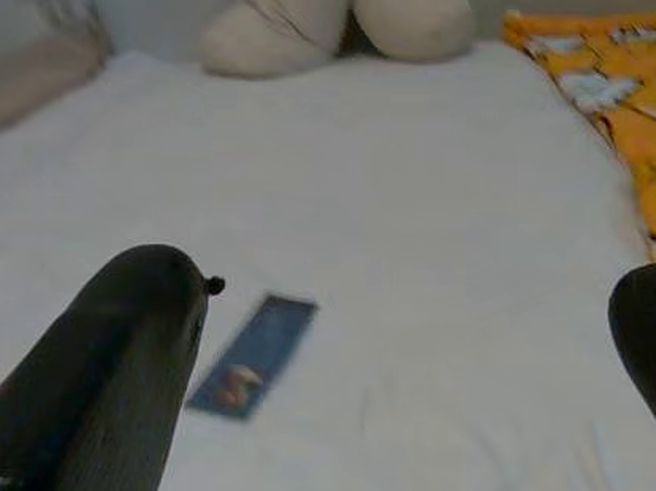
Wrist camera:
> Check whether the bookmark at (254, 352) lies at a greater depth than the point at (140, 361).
yes
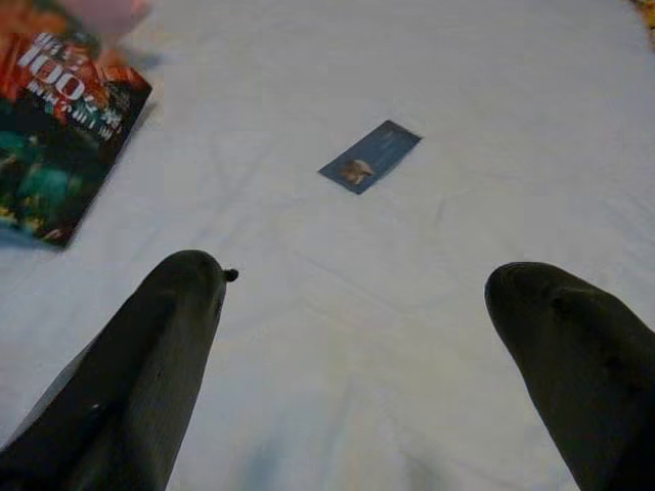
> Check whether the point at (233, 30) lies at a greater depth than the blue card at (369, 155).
yes
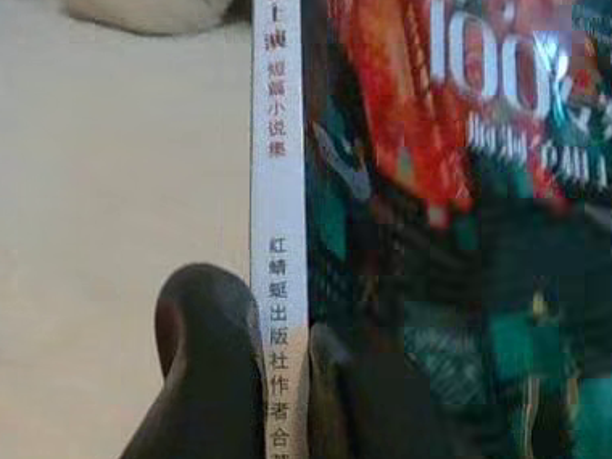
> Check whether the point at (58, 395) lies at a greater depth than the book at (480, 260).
yes
